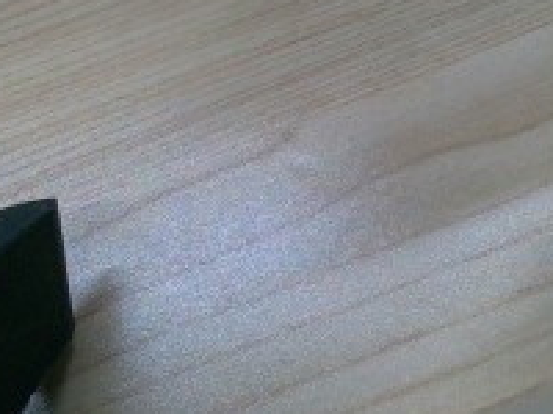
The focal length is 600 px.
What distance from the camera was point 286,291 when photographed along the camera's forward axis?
0.125 m

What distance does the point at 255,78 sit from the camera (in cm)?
14.9

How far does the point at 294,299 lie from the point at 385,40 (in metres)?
0.073

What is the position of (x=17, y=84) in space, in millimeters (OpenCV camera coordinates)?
(-65, -31, 150)

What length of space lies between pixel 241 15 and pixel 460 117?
0.063m

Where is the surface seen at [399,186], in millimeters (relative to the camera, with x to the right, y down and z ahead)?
(28, -5, 135)

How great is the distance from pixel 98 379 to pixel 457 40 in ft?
0.383

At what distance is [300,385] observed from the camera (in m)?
0.117

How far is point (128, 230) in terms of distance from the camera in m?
0.132

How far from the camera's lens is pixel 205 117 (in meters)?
0.144

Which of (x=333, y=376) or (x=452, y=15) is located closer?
(x=333, y=376)

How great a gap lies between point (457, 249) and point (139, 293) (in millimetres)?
68

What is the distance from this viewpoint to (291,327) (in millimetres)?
122

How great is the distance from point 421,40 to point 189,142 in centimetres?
6.5

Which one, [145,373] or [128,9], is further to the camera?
[128,9]

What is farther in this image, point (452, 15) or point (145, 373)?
point (452, 15)

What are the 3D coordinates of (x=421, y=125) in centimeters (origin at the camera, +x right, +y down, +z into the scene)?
(3.4, -1.9, 14.1)

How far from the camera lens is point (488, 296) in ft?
0.405

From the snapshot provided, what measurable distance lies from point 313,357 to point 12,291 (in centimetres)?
6.1

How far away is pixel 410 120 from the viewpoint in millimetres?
142

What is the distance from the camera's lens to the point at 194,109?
145mm
